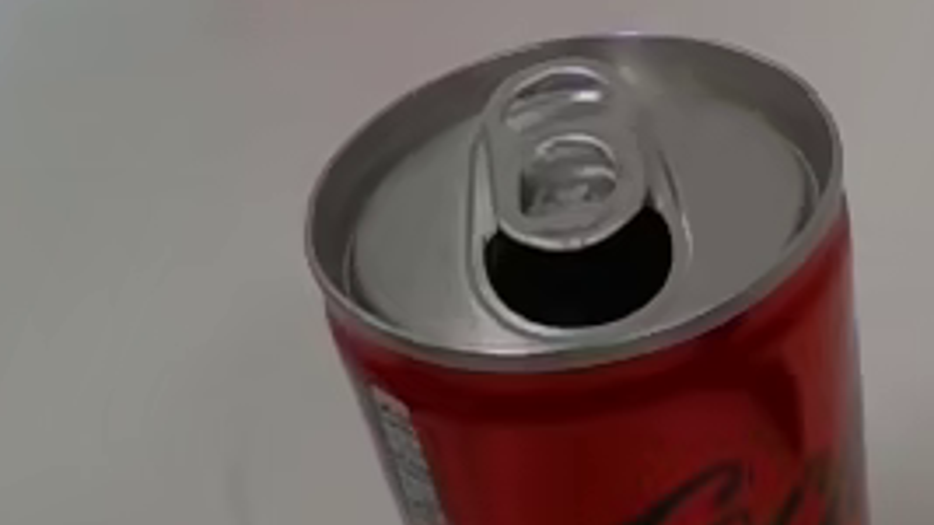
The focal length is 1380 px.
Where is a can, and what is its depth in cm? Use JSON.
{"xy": [617, 470], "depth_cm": 12.1}
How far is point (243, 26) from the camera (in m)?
0.410
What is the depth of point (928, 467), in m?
0.230
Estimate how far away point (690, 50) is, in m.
0.149
